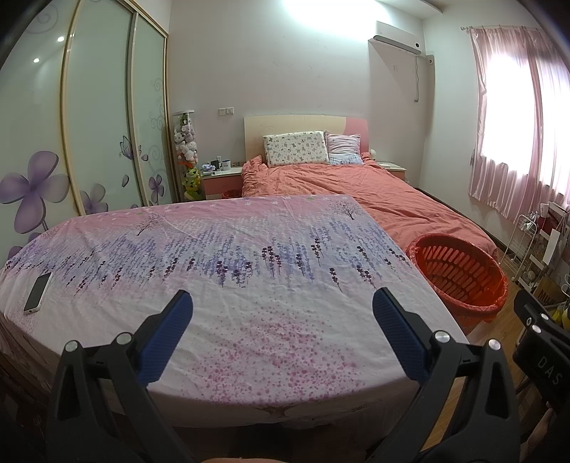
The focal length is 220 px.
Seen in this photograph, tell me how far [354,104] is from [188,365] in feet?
9.02

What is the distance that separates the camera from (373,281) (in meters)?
0.32

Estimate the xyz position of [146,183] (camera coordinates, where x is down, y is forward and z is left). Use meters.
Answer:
(-0.406, 1.547, 1.149)

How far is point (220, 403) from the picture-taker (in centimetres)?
16.3

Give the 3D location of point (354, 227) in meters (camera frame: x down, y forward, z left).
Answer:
(-0.012, 0.485, -0.161)

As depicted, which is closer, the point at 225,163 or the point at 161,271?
the point at 161,271

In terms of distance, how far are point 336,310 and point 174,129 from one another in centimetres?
230.1

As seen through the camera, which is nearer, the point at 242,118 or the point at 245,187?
the point at 245,187

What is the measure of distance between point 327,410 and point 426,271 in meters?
0.47

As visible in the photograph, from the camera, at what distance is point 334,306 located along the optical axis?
283 millimetres

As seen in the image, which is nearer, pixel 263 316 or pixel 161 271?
pixel 263 316

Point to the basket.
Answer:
(457, 276)

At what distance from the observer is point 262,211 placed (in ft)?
1.87

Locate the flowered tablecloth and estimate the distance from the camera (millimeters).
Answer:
(221, 271), 355 millimeters

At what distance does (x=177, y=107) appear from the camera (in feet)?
6.19

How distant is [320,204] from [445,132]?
110.79 inches

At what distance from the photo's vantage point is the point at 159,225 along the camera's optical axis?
508 millimetres

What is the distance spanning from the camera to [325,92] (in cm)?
207.5

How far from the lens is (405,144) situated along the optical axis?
2.50 m

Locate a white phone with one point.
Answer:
[37,291]
